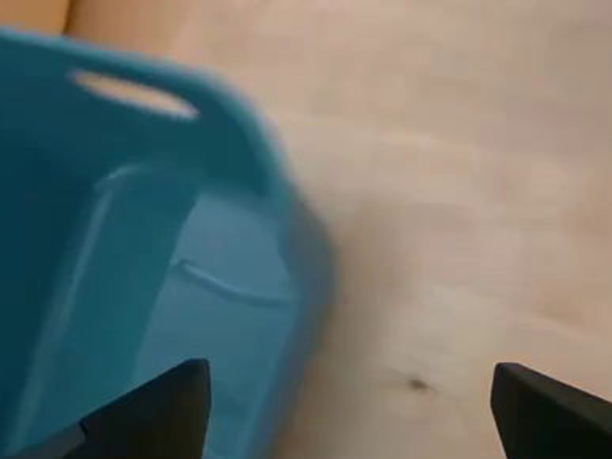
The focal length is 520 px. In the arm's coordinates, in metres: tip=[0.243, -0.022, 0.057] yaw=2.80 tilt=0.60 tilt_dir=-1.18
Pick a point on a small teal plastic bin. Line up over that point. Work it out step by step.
Small teal plastic bin: at (87, 246)
Going straight down, the gripper lands at: (422, 357)
Offset right in the image ~ -0.138 m
Offset up in the image ~ 0.043 m
Image right, in the arm's axes = (cos(yaw), sin(yaw)) = (cos(2.80), sin(2.80)) = (-0.942, 0.335)
Image up, in the arm's axes = (-sin(yaw), cos(yaw)) = (-0.335, -0.942)
Move = offset right * image right + offset up * image up = -0.138 * (-0.942, 0.335) + 0.043 * (-0.335, -0.942) = (0.116, -0.087) m
New position = tip + move = (0.243, -0.022) + (0.116, -0.087) = (0.359, -0.109) m
Distance to move = sqrt(0.116**2 + (-0.087)**2) = 0.145 m
Lined up already (within 0.02 m)? 0.145 >= 0.02, so no
